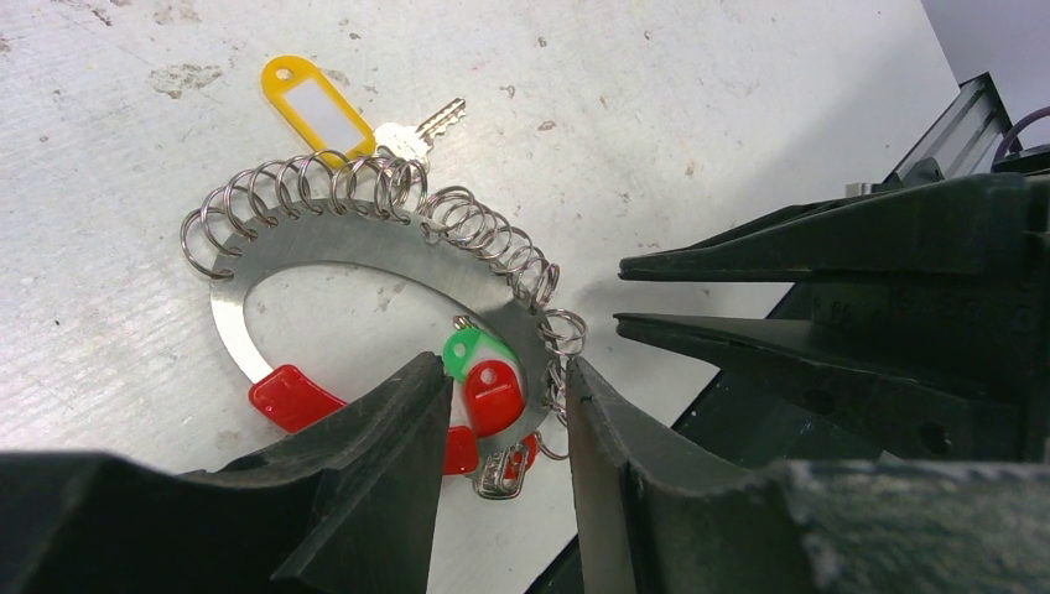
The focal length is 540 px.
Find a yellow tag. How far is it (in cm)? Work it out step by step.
Position in the image: (326, 120)
Opposite edges: (271, 60), (357, 155)
Size in pixels = √((357 − 271)² + (155 − 60)²) = 128 px
True size ≈ 4.5 cm
Depth = focal length × true size / size in pixels = 540 × 4.5 / 128 = 19.0 cm
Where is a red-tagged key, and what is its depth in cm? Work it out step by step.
Position in the image: (493, 402)
Opposite edges: (482, 361), (501, 429)
Size in pixels = √((501 − 482)² + (429 − 361)²) = 71 px
True size ≈ 2.8 cm
Depth = focal length × true size / size in pixels = 540 × 2.8 / 71 = 21.3 cm
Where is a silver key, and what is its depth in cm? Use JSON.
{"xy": [410, 141], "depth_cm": 21.7}
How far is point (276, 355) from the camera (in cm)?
17.9
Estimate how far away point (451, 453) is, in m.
0.193
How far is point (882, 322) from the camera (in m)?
0.171
